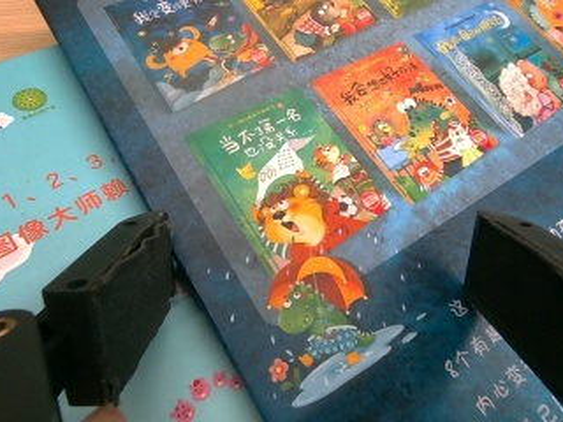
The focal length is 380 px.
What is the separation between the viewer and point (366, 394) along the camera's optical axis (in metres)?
0.081

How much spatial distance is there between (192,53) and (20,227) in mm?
69

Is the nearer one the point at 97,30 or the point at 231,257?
the point at 231,257

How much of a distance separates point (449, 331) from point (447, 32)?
0.327 ft

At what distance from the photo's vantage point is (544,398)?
0.082 m

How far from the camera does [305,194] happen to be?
97 millimetres

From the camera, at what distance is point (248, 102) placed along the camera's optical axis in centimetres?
10.6

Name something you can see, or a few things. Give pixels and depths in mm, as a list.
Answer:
- light blue book (4, 218): 104 mm

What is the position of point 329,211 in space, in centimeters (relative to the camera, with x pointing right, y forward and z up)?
(1.2, 9.6, 0.0)

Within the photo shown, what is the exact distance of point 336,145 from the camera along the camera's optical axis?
0.103 metres

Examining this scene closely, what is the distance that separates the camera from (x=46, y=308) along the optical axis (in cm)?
5.8

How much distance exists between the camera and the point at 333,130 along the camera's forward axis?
0.105m

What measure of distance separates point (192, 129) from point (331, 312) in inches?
2.34

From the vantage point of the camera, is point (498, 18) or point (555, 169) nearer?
point (555, 169)

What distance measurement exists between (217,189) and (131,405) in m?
0.054

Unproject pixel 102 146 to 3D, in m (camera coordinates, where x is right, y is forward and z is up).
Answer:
(-0.056, 0.120, 0.020)

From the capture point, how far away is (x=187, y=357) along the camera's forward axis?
95 mm

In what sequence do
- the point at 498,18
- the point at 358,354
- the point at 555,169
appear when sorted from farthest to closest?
the point at 498,18, the point at 555,169, the point at 358,354
